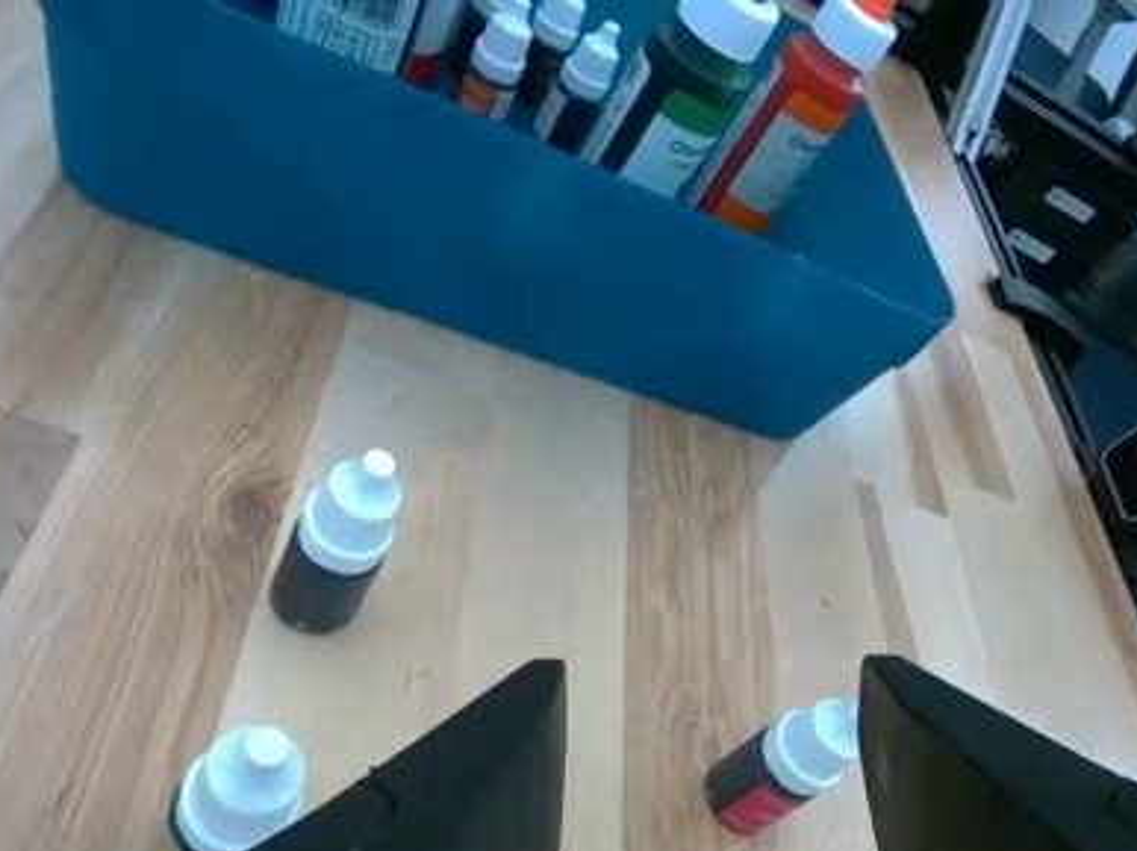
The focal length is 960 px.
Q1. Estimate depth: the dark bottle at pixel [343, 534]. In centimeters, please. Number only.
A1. 18.5

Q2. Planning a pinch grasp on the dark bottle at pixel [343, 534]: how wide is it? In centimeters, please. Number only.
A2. 1.8

